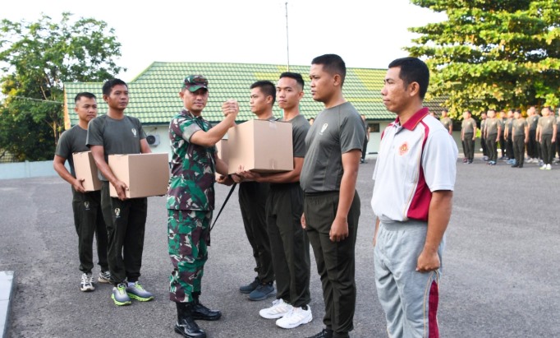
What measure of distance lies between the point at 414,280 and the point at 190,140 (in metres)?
2.08

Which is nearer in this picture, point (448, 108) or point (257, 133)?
point (257, 133)

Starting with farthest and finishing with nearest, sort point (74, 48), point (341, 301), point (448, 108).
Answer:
1. point (74, 48)
2. point (448, 108)
3. point (341, 301)

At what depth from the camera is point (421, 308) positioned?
281cm

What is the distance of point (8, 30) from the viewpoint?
41.4 meters

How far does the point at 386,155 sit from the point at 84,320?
10.4 feet

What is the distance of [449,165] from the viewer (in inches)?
106

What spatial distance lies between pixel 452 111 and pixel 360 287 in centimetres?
2433

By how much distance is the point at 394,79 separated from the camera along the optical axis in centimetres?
296

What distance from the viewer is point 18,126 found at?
41.1 metres

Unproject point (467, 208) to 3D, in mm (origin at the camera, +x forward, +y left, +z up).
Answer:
(9961, -3505, -736)

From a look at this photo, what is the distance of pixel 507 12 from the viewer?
24531 mm

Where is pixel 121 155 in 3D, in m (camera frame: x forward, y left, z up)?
(4.86, 1.45, 0.12)

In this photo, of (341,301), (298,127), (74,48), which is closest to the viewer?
(341,301)

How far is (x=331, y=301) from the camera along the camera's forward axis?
3.91 m

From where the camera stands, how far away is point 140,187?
15.9 ft

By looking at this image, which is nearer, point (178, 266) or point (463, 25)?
point (178, 266)

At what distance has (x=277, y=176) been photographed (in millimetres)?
4387

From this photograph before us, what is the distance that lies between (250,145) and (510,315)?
256 centimetres

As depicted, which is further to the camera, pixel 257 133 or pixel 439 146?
pixel 257 133

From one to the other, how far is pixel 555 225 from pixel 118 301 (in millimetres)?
6408

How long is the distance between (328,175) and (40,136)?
4342 cm

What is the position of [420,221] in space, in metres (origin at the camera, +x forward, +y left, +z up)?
(2.83, -0.74, -0.28)
